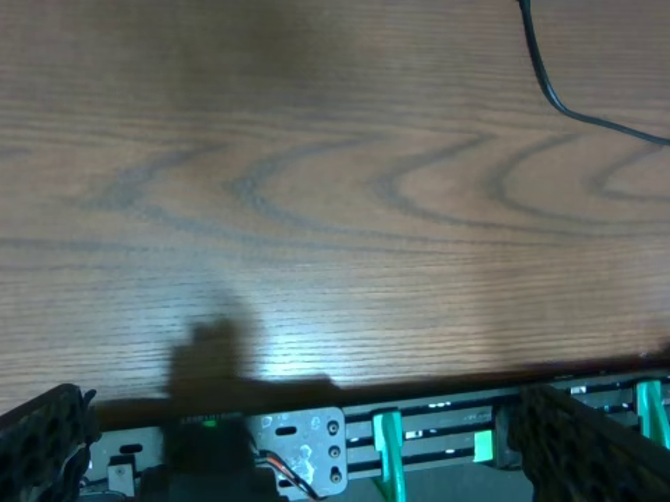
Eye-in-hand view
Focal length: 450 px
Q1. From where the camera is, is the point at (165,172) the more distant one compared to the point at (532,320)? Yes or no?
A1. No.

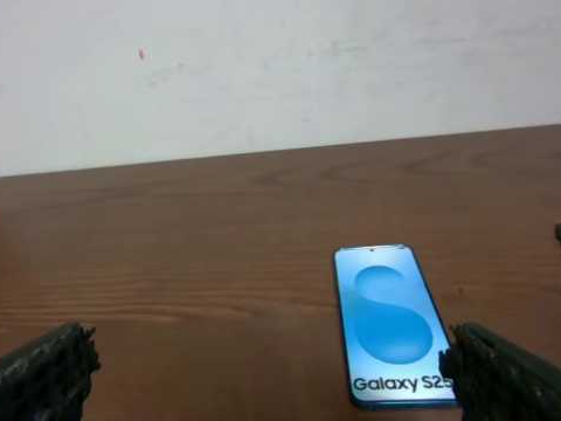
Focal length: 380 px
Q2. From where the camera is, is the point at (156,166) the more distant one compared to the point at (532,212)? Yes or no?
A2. Yes.

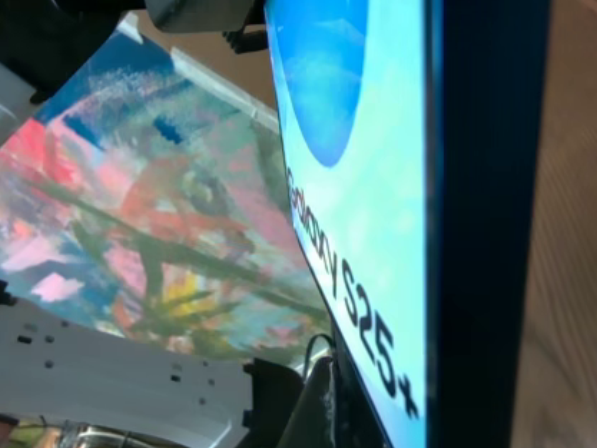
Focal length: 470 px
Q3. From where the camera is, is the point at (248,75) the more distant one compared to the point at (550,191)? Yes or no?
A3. Yes.

